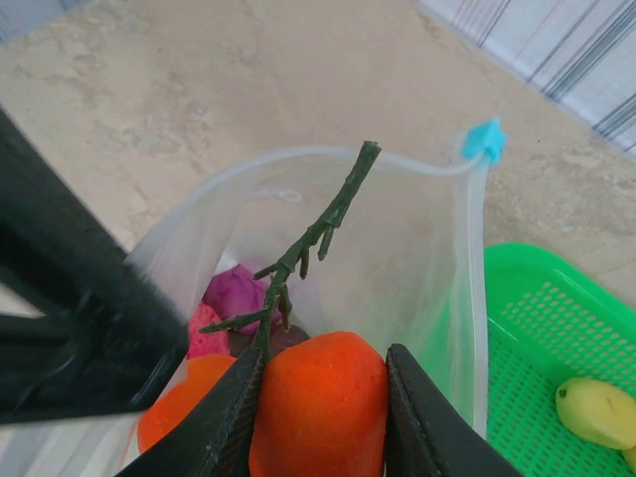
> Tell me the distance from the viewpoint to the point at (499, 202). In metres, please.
0.454 metres
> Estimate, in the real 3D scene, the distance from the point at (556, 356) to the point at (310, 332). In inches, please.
9.3 inches
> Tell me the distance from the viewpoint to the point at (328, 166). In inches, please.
17.3 inches
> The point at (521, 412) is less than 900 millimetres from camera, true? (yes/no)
yes
